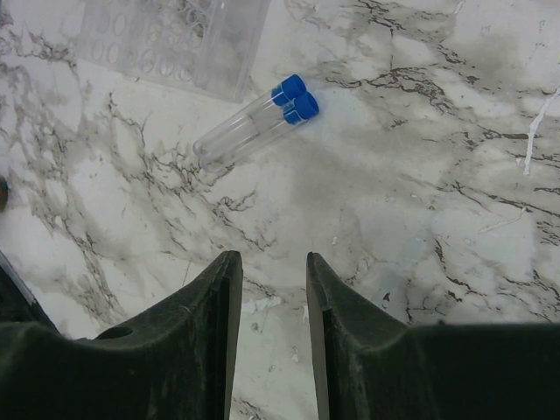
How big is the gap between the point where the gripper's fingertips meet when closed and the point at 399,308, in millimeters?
74

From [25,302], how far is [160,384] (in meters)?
0.41

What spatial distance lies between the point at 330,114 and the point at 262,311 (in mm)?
120

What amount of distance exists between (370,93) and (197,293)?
0.459 ft

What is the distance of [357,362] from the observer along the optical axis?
0.148ft

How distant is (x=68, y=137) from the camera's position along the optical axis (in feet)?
1.13

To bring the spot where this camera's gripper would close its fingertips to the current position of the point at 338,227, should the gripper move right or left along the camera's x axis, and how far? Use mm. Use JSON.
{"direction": "right", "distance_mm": 33}

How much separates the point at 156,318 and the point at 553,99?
0.547 ft

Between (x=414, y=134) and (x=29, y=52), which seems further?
(x=29, y=52)

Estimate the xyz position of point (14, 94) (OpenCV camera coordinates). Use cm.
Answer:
(-28.3, -12.3, 40.6)

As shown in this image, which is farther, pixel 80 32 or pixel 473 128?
pixel 80 32

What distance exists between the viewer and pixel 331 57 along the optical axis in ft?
0.67

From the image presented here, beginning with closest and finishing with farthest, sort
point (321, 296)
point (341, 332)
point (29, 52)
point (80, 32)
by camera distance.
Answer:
point (341, 332) < point (321, 296) < point (80, 32) < point (29, 52)

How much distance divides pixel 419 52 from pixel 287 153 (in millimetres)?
85

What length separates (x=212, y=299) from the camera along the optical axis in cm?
9.6

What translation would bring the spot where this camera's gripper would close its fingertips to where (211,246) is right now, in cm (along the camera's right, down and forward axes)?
(-4.2, 0.4, 10.0)

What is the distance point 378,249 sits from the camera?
18.8 centimetres

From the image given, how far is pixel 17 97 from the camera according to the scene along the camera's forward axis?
401mm

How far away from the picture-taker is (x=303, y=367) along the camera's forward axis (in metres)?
0.21

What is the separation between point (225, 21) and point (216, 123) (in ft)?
0.22

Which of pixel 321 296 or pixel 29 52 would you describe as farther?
pixel 29 52

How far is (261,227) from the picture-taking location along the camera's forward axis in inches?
8.94

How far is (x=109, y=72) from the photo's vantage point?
0.31 meters

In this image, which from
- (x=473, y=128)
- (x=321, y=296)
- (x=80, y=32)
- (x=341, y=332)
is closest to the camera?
(x=341, y=332)

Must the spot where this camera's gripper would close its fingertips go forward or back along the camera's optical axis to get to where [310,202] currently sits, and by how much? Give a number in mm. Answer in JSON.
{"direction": "forward", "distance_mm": 60}

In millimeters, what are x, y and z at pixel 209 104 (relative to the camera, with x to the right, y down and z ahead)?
(-46, -69, 251)

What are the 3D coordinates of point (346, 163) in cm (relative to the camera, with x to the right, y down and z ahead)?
(3.5, -2.4, 19.8)
